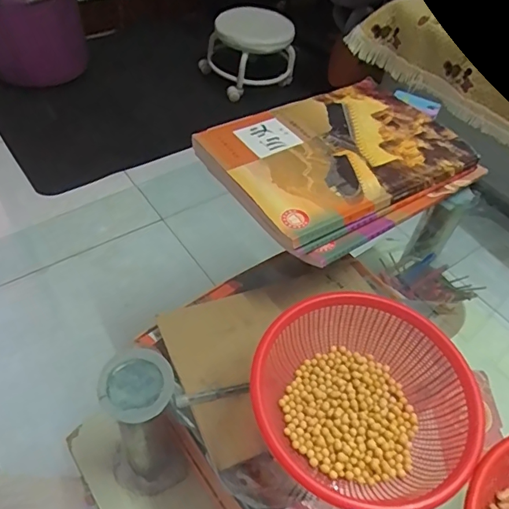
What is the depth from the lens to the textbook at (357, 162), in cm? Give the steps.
Edges: (192, 137), (486, 171)
Actual size across the view ~ 36.6 cm
Apparent size = sqrt((486 - 192)**2 + (171 - 137)**2) = 296 px
Focal length ~ 460 px
Depth = focal length * actual size / apparent size = 460 * 36.6 / 296 = 56.9 cm
